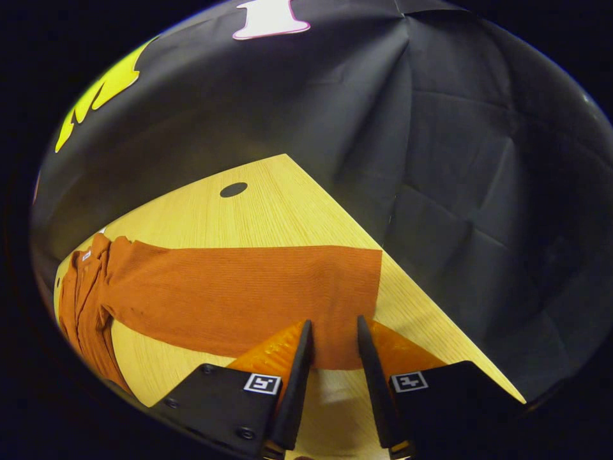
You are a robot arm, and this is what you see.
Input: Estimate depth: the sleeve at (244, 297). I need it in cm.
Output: I'd estimate 17.0 centimeters.
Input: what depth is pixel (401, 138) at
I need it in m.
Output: 0.507 meters from the camera.
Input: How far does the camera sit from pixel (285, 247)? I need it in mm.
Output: Looks like 214 millimeters.
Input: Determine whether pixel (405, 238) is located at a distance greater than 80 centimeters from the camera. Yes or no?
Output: No
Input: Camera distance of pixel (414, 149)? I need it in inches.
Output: Looks like 19.6 inches.
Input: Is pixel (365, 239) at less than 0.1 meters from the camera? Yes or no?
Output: No
